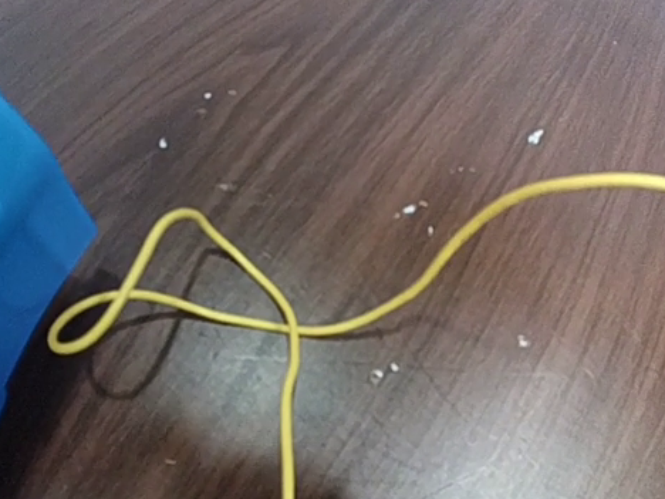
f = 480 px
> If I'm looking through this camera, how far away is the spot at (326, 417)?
11.0 cm
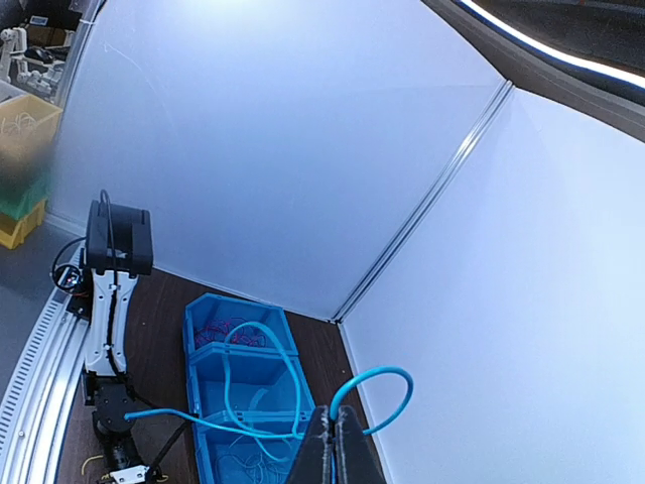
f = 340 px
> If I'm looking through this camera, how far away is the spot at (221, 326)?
80.4 cm
